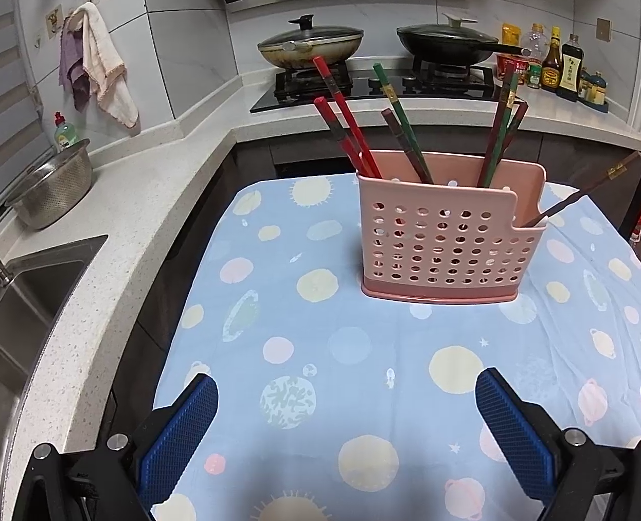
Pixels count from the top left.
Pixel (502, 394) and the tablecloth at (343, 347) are 231 mm apart.
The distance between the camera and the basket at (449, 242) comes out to 272 mm.
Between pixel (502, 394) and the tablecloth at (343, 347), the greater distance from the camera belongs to the tablecloth at (343, 347).
